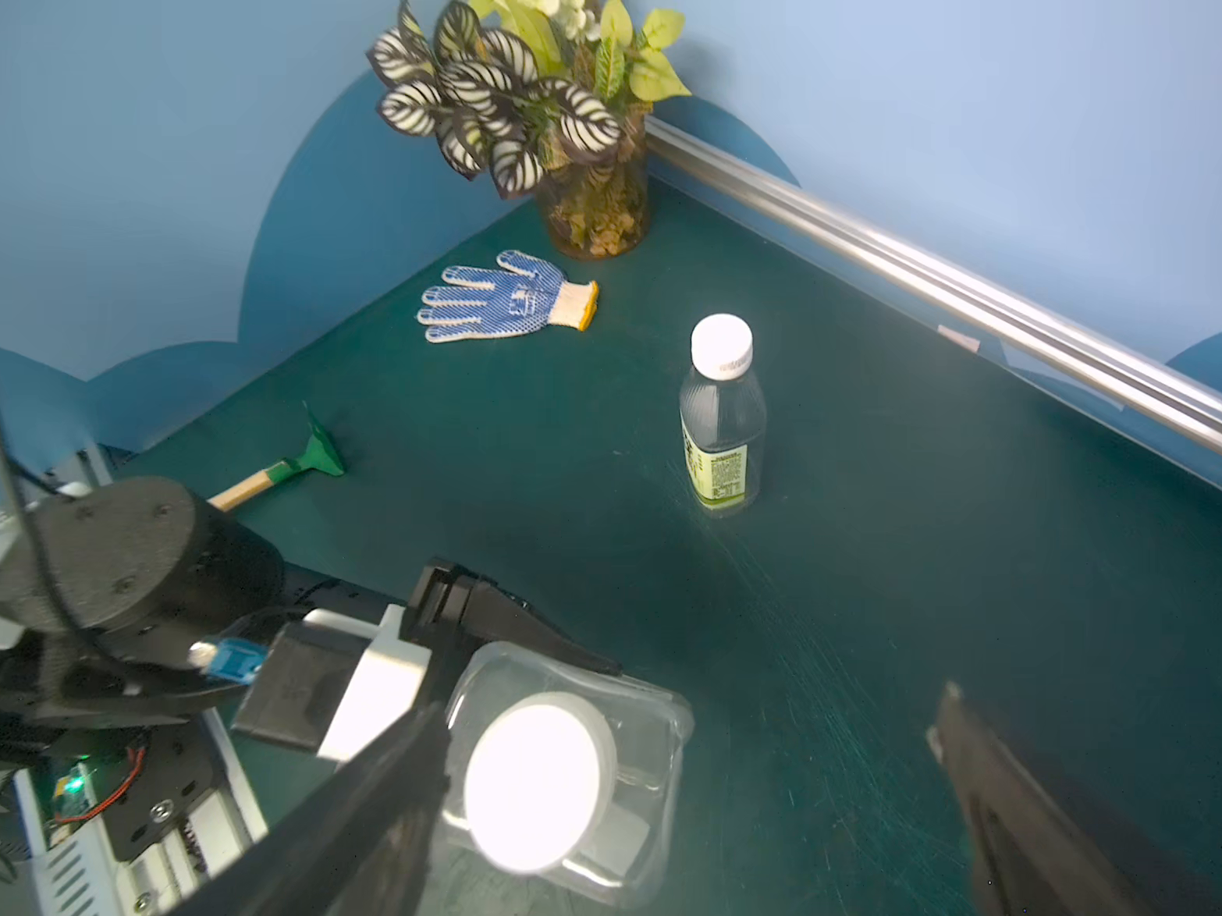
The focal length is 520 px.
**Return the name of the smaller real object: the white bottle cap at (x=719, y=336) or the slim bottle at (x=724, y=417).**
The white bottle cap

**To get the blue-dotted work glove at (x=495, y=303) onto the potted plant at (x=532, y=99), is the required image direction down or up?**
Up

**Which horizontal direction in the frame leads the white bottle cap at (x=719, y=336) to the potted plant at (x=532, y=99)?**
Left

**To reach the white bottle cap at (x=719, y=336), which is stationary, would the blue-dotted work glove at (x=495, y=303) move closer to the camera or farther from the camera?**
Closer

**On the image's horizontal axis, does the potted plant at (x=532, y=99) fall left or right of the slim bottle at (x=724, y=417)?**
Left

